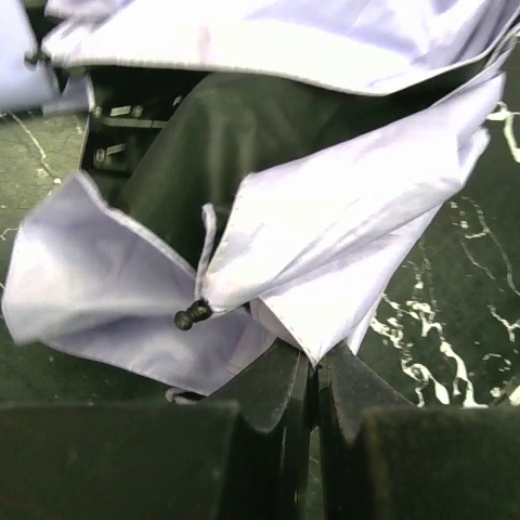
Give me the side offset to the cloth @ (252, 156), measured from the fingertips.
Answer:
15mm left.
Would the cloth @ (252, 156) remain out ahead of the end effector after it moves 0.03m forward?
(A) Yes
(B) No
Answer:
B
